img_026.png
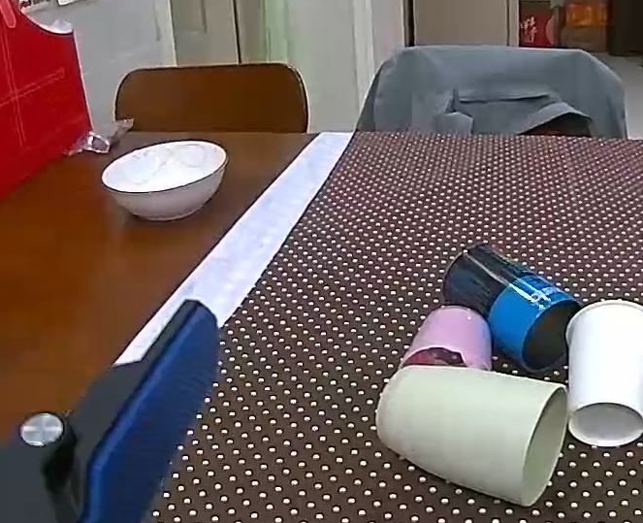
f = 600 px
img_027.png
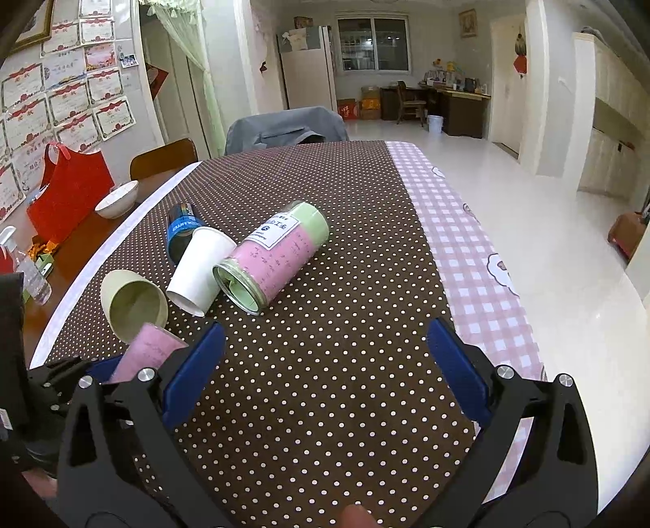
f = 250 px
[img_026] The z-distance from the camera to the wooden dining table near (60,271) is 0.65 m.
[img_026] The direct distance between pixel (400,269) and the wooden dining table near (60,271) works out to 0.39 m.
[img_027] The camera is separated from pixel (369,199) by 0.41 m.
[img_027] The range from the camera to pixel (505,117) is 2.68 m.
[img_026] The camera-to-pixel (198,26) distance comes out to 2.42 m.
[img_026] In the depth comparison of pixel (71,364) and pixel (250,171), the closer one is pixel (71,364).
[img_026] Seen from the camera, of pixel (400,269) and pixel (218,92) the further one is pixel (218,92).
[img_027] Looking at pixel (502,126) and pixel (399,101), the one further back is pixel (399,101).
